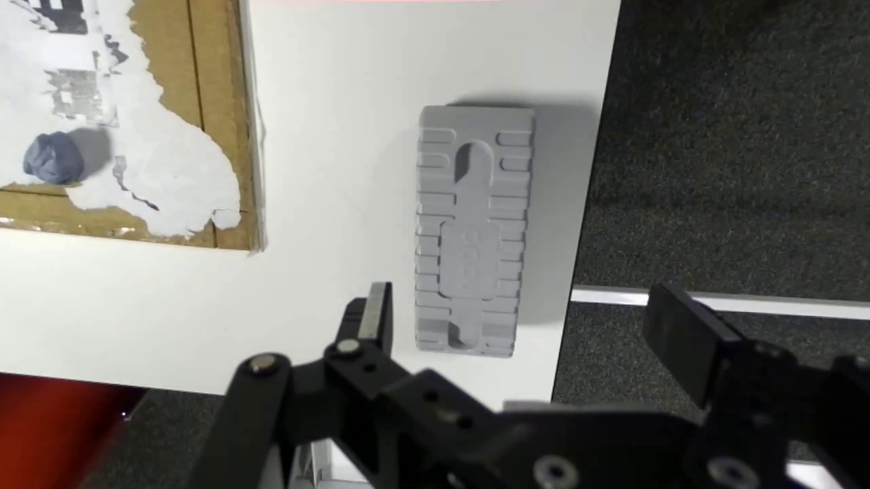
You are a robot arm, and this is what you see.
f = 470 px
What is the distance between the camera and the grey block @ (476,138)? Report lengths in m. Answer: 0.212m
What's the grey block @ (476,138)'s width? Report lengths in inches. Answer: 2.0in
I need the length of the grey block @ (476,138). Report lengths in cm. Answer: 12.6cm
